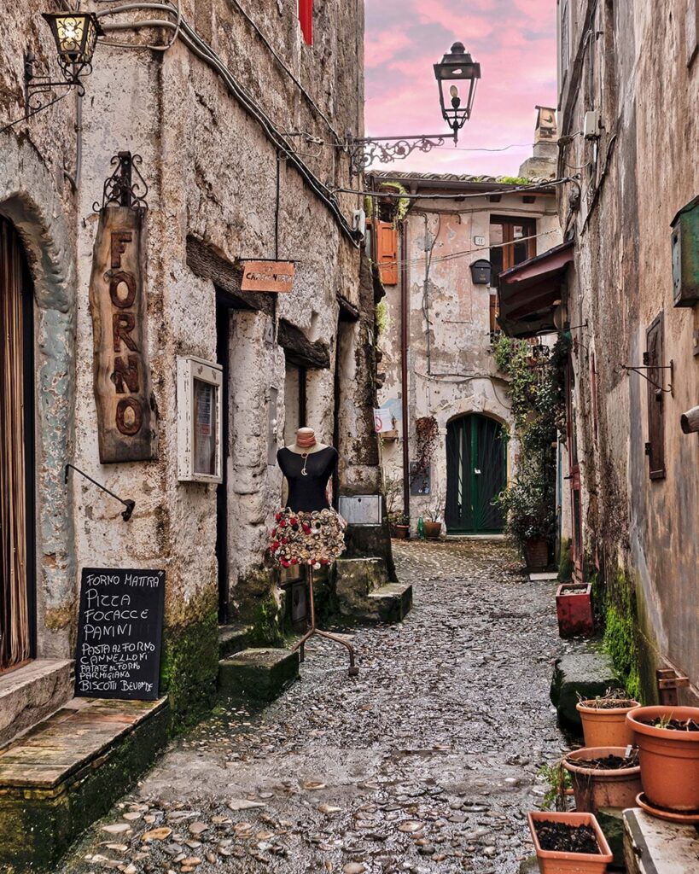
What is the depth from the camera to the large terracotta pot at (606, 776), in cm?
352.3
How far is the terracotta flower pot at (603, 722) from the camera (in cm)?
405.5
